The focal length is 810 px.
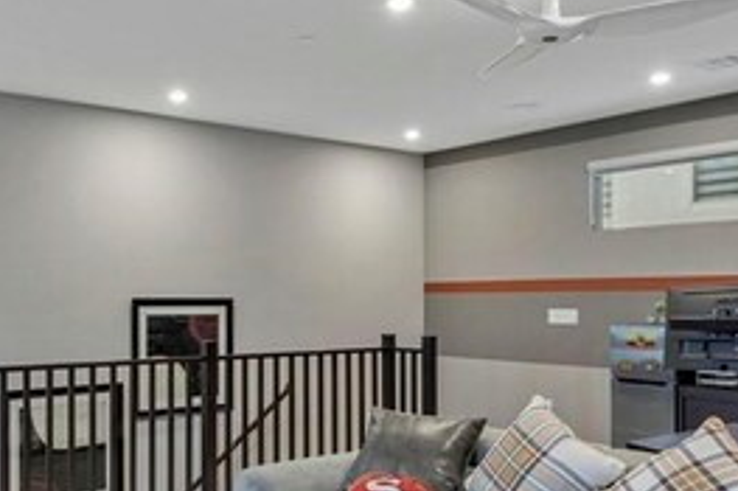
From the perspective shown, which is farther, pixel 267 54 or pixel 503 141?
pixel 503 141

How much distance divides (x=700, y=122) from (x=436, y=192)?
2.57 meters

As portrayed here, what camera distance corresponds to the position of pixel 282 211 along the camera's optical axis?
720cm

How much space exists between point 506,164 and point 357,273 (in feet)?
5.54

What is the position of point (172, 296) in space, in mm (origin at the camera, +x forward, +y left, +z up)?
(6375, 1611, -412)

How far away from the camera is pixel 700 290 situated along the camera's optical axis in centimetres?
589

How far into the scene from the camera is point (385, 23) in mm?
4424

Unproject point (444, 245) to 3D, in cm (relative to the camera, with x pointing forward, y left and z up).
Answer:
(830, -69, -2)

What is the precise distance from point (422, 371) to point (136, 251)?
2387 millimetres

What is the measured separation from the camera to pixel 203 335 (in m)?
6.59

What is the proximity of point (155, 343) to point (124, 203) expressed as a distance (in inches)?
44.8

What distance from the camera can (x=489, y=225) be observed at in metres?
7.93

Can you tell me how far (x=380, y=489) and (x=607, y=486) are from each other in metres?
0.79

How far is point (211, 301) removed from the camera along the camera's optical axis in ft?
21.8

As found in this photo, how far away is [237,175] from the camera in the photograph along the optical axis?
6893 millimetres

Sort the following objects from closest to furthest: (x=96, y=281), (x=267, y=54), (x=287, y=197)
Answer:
(x=267, y=54) < (x=96, y=281) < (x=287, y=197)

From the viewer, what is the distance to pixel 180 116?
253 inches

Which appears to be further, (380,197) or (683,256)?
(380,197)

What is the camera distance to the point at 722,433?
2726 millimetres

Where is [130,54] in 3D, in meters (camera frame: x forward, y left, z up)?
(4.74, 1.44, 1.13)

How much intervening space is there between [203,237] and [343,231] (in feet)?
5.13

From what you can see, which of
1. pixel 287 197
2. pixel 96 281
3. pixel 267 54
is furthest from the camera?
pixel 287 197

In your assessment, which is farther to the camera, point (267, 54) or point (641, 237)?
point (641, 237)
